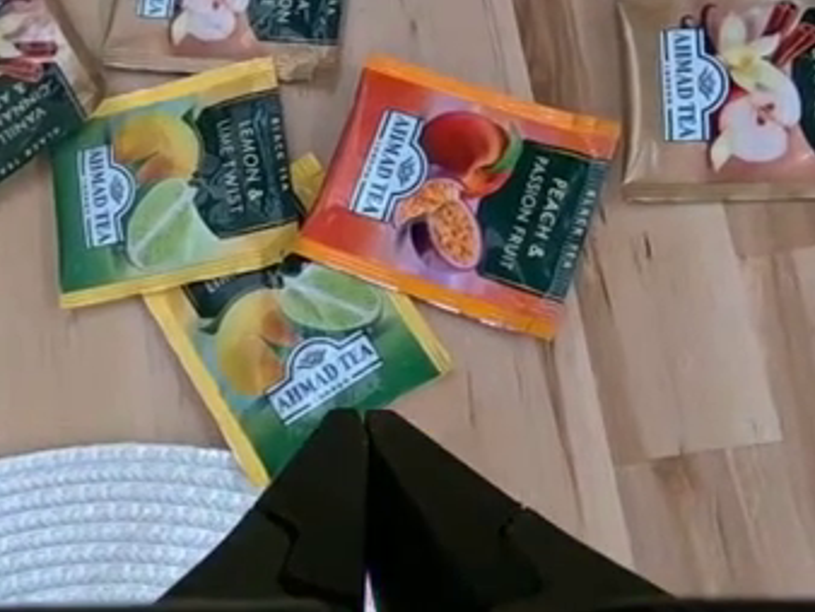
If the red-orange packet seen at (459,198) were packed so it is in the same image column as the lime-green packet seen at (302,343), would that mean pushing it left?

yes

In the picture, if the lime-green packet seen at (302,343) slid a little to the right, would the sideways gap between the lime-green packet seen at (302,343) and the red-orange packet seen at (459,198) widen?

no

Moving your eyes downward from the top of the picture, which do you hit first: the lime-green packet seen at (302,343) or the red-orange packet seen at (459,198)?

the red-orange packet

